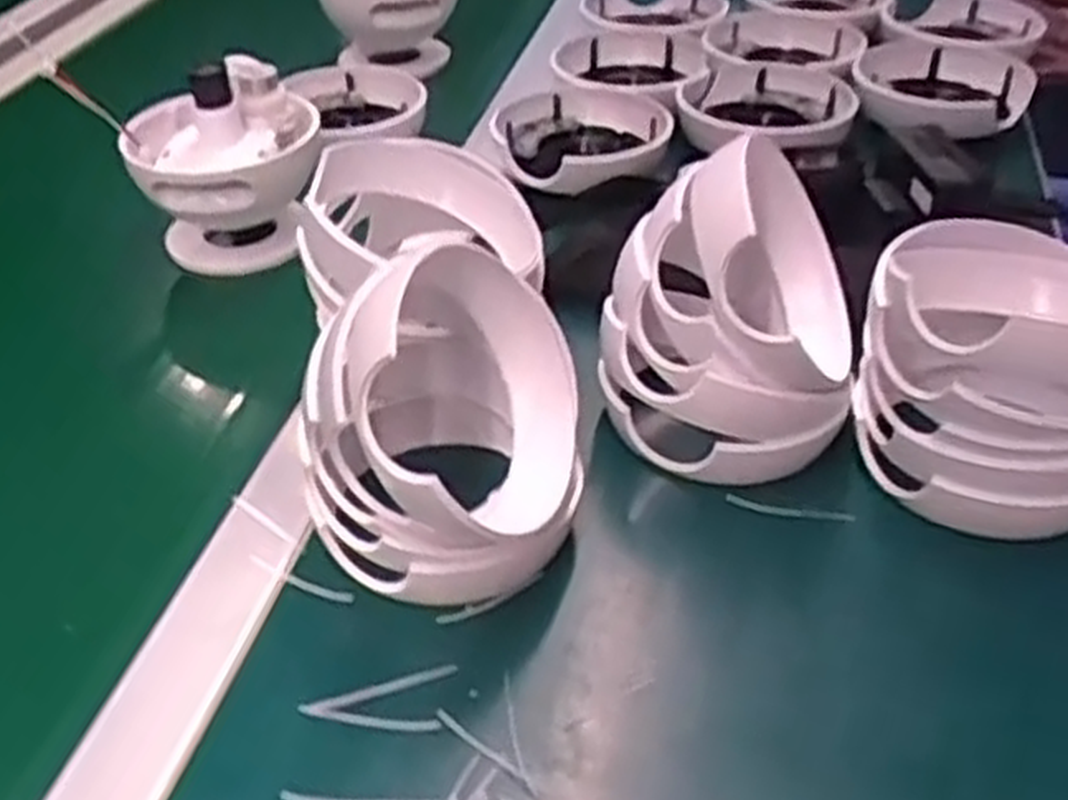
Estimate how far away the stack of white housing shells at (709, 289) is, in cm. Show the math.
Edge pixels: (739, 135), (737, 486)
Actual span ~ 15.9 cm
Span in the image = sqrt((739 - 737)**2 + (486 - 135)**2) = 351 px
Focal length ~ 1140 px
Depth = focal length * actual span / span in the image = 1140 * 15.9 / 351 = 51.6 cm
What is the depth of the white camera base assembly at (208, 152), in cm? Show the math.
Edge pixels: (229, 54), (227, 276)
Actual span ~ 13.4 cm
Span in the image = sqrt((229 - 227)**2 + (276 - 54)**2) = 222 px
Depth = focal length * actual span / span in the image = 1140 * 13.4 / 222 = 68.8 cm
